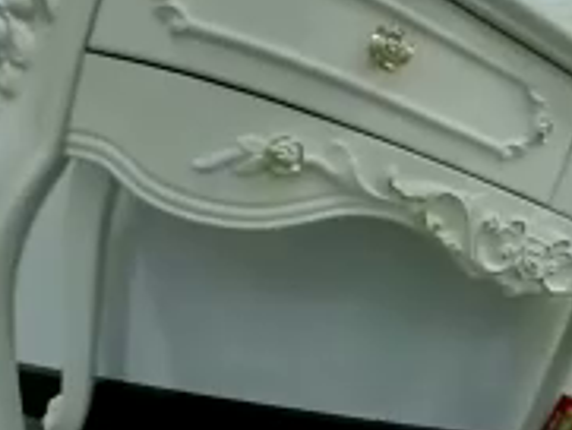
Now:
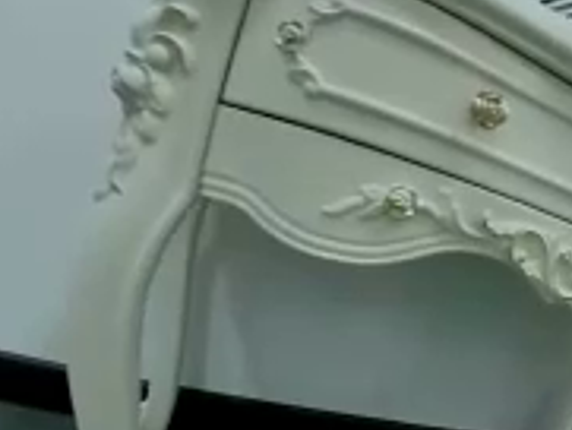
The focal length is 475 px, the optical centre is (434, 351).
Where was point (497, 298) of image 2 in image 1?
[434, 280]
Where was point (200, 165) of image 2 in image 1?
[64, 121]
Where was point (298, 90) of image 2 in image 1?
[165, 28]
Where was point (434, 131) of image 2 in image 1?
[326, 73]
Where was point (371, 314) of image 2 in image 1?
[303, 299]
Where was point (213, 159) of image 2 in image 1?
[78, 113]
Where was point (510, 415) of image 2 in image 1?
[457, 408]
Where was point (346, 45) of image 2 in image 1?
out of view
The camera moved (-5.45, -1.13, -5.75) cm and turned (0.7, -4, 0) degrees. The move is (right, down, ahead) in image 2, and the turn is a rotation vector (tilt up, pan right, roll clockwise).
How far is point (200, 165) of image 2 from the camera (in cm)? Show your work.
Same point in image 1: (64, 121)
Lens distortion: too large to triangulate
Depth by eye ≈ 34.5 cm
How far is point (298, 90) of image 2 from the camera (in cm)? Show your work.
Same point in image 1: (165, 28)
Lens distortion: too large to triangulate
Depth by eye ≈ 32.4 cm
